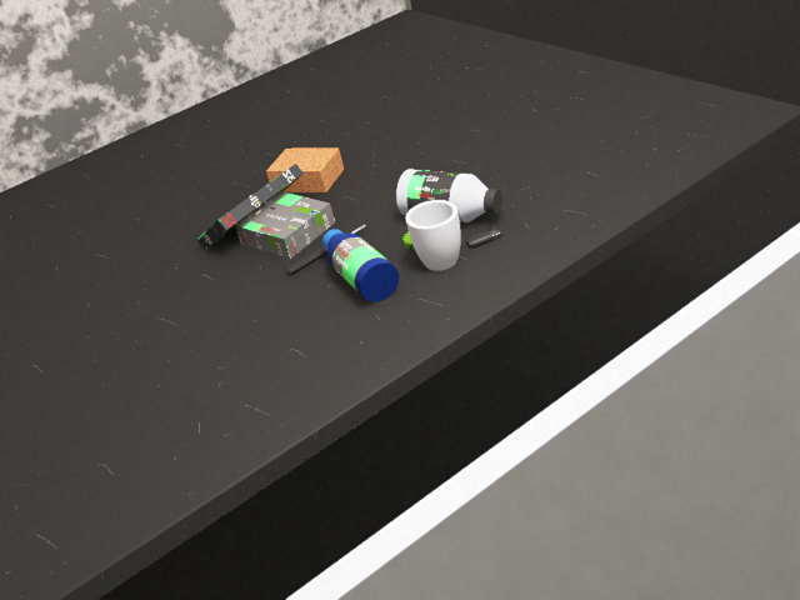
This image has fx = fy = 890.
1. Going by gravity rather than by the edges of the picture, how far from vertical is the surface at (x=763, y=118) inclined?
90 degrees
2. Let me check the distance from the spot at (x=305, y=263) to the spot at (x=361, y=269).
13.3 centimeters
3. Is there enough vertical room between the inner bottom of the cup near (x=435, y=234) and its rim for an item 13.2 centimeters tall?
no
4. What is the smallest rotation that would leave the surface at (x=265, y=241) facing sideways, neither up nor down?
1 degree
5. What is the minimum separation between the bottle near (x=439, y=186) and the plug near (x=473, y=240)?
2.1 centimeters
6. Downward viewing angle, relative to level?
35 degrees
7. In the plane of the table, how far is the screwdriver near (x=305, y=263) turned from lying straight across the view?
40 degrees
